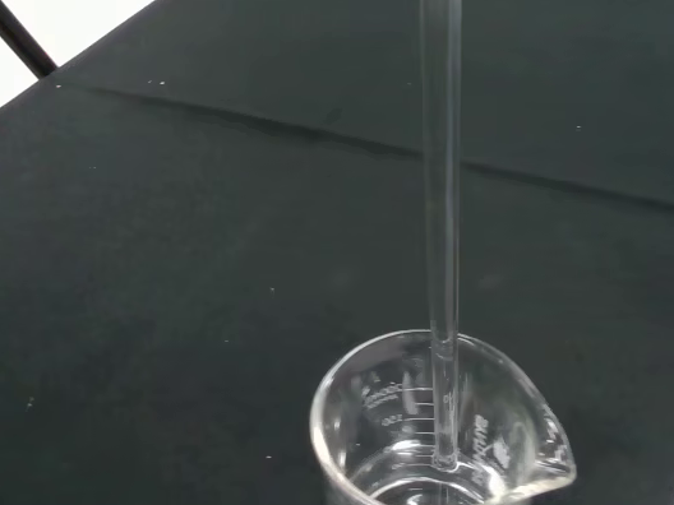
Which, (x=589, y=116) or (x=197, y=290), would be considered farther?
(x=589, y=116)

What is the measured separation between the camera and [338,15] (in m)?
0.637

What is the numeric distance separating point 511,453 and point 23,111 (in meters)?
0.450

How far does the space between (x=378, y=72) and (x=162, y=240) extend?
0.218 metres

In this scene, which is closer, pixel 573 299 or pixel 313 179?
pixel 573 299

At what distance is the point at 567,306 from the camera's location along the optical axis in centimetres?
38.5

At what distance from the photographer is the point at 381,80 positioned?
55.7 centimetres

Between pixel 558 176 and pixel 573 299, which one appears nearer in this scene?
pixel 573 299

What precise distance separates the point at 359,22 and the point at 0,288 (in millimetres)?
351

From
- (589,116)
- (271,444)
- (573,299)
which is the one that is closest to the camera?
(271,444)

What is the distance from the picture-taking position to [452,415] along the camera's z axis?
0.892 feet

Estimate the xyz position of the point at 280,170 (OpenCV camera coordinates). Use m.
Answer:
(-0.036, -0.052, 0.487)

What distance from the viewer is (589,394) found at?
0.347m

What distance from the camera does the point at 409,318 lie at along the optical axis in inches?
15.26

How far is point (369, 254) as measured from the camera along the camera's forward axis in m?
0.423

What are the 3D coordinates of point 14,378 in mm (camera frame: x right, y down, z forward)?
(-155, 61, 377)

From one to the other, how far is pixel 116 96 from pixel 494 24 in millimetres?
292

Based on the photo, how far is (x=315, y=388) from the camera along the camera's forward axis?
360mm

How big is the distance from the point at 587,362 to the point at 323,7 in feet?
1.340

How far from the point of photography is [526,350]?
0.368 m

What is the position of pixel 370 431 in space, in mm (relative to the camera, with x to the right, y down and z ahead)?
(12, 62, 272)

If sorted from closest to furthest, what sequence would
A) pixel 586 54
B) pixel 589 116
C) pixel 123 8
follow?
1. pixel 589 116
2. pixel 586 54
3. pixel 123 8

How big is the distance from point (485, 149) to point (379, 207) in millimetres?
84
